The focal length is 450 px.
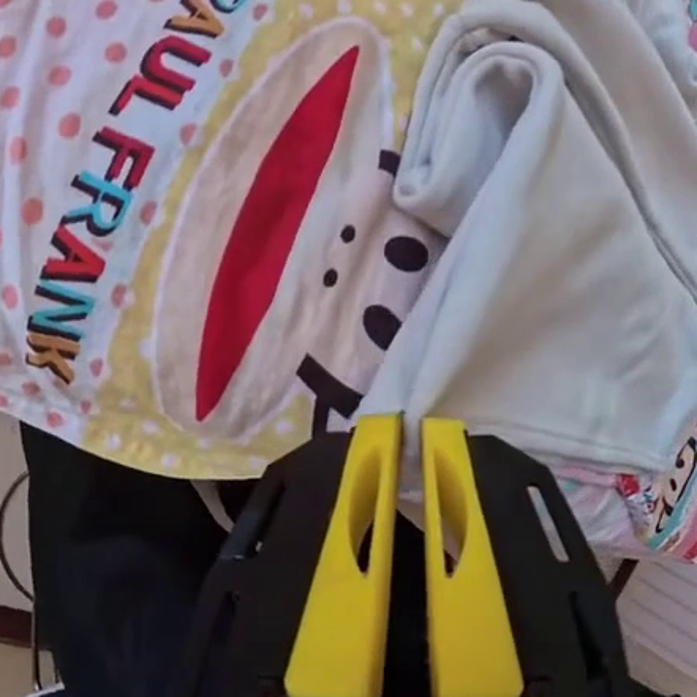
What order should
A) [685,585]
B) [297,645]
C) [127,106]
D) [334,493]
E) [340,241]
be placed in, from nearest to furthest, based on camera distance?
[297,645], [334,493], [127,106], [340,241], [685,585]

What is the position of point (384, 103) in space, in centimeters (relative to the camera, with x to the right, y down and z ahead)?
(1.3, -11.2, 19.0)

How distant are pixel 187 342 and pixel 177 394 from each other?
0.024 metres

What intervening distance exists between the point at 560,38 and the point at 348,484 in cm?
22.9

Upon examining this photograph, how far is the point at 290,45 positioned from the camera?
0.163 meters

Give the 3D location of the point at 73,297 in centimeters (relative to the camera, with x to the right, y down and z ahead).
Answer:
(-9.8, -2.1, 14.6)

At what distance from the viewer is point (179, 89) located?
14.5cm

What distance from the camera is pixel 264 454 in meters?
0.210

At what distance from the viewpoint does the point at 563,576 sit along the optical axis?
0.068 meters

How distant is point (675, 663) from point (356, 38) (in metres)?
2.791

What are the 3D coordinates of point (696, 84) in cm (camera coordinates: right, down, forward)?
(29.6, -25.8, 29.1)

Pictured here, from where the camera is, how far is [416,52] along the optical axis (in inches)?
7.66

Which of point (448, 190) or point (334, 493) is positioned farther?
point (448, 190)

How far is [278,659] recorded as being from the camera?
5.9cm

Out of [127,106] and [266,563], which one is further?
[127,106]

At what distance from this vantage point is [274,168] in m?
0.170

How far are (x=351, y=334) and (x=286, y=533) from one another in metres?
0.126

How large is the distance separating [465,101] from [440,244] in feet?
0.227

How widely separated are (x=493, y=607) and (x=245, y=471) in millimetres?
164

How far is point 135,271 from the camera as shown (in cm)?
15.4

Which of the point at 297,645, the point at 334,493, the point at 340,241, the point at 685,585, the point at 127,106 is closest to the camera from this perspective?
the point at 297,645

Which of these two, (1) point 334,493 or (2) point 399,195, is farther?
(2) point 399,195

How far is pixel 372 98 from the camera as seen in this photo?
0.614ft
